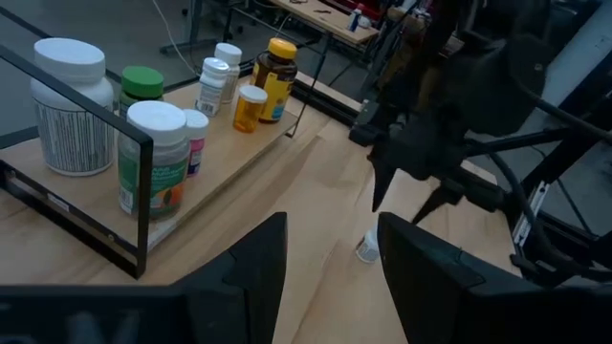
- How far do the fingertips need to slide left or right to match up with the small white bottle near (215,68)? Reply in plain English.
- Just about 0.156 m to the left.
- what depth is the small white bottle near (215,68) at
Reply in plain English.
- The camera is 0.483 m from the small white bottle near (215,68).
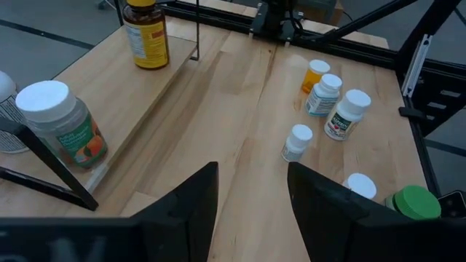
- How far do the fingertips need to slide left or right to match up with the small white bottle near (298,139)? Reply in plain English.
- Just about 0.093 m to the right.
- what depth is the small white bottle near (298,139) at
Reply in plain English.
- The camera is 0.380 m from the small white bottle near (298,139).
